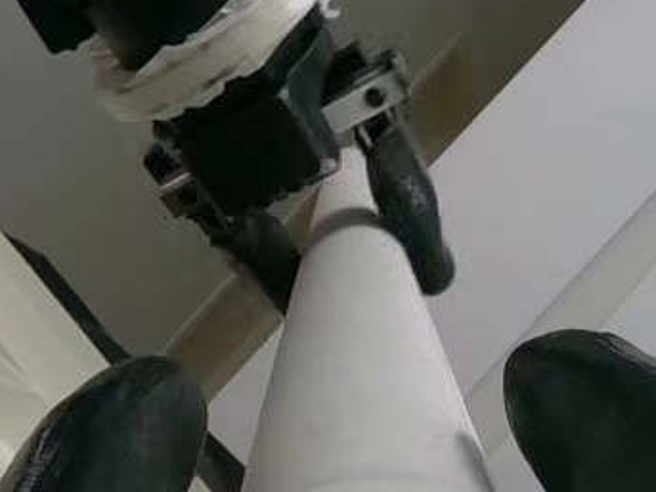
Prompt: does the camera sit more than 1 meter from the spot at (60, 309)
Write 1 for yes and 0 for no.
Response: 0

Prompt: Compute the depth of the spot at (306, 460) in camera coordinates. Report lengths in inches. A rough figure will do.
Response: I'd estimate 4 inches.

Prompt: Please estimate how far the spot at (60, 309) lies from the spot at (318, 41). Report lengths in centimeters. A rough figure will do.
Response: Roughly 48 centimeters.

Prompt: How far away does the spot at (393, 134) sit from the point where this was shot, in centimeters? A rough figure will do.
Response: I'd estimate 24 centimeters.

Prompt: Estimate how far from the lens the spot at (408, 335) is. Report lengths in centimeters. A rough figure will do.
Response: Approximately 13 centimeters.

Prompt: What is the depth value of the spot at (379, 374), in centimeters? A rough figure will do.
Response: About 11 centimeters.

